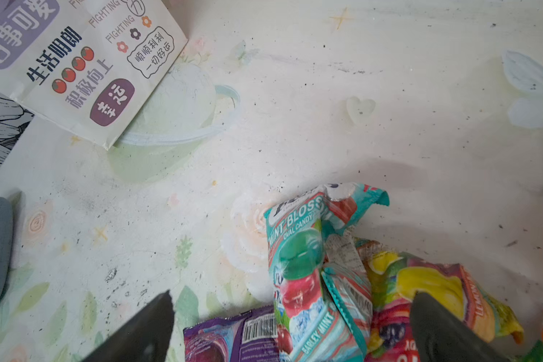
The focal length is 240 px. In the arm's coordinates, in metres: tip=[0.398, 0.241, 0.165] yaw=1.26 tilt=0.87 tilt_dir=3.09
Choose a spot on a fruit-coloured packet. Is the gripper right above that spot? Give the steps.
Fruit-coloured packet: at (324, 311)
Going straight down, the gripper lands at: (320, 291)
Error right in the image ≈ 0.001 m
Error up in the image ≈ -0.010 m
Image right, in the arm's axes = (cos(yaw), sin(yaw)) = (cos(1.26), sin(1.26)) = (0.306, 0.952)
Image up, in the arm's axes = (-sin(yaw), cos(yaw)) = (-0.952, 0.306)
Move = error right * image right + error up * image up = 0.001 * (0.306, 0.952) + (-0.010) * (-0.952, 0.306) = (0.010, -0.002) m
Target = tip + move = (0.398, 0.241) + (0.010, -0.002) = (0.408, 0.239) m
Length of the move = sqrt(0.010^2 + (-0.002)^2) = 0.010 m
Lined up (within 0.02 m)? 0.010 < 0.02, so yes
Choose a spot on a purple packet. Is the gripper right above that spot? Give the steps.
Purple packet: at (227, 344)
Going straight down, the gripper lands at: (320, 291)
Error right in the image ≈ -0.091 m
Error up in the image ≈ -0.043 m
Image right, in the arm's axes = (cos(yaw), sin(yaw)) = (cos(1.26), sin(1.26)) = (0.306, 0.952)
Image up, in the arm's axes = (-sin(yaw), cos(yaw)) = (-0.952, 0.306)
Move = error right * image right + error up * image up = -0.091 * (0.306, 0.952) + (-0.043) * (-0.952, 0.306) = (0.013, -0.100) m
Target = tip + move = (0.398, 0.241) + (0.013, -0.100) = (0.411, 0.141) m
Length of the move = sqrt(0.013^2 + (-0.100)^2) = 0.101 m
Lined up (within 0.02 m)? 0.101 >= 0.02, so no
